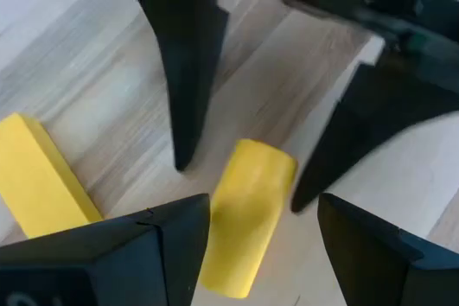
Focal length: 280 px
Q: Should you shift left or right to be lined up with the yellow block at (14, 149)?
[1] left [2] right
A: 1
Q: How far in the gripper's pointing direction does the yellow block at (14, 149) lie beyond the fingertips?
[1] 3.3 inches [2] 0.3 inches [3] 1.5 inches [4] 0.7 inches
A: 4
